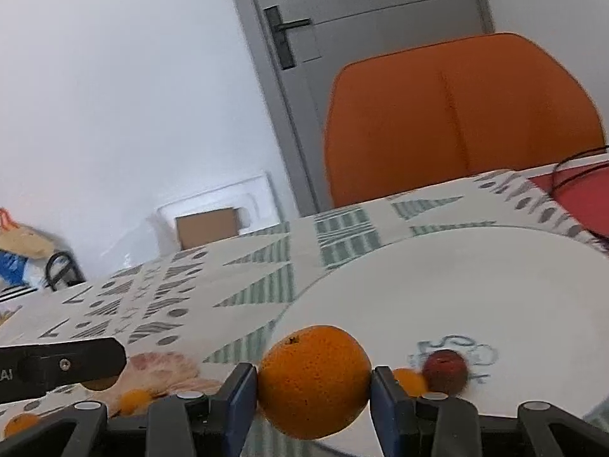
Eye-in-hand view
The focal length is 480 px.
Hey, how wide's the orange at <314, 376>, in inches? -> Approximately 1.3 inches.
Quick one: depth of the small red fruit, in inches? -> 8.9 inches or so.
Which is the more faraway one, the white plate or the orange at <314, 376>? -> The white plate is deeper.
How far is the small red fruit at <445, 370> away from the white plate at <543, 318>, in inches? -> roughly 3.0 inches
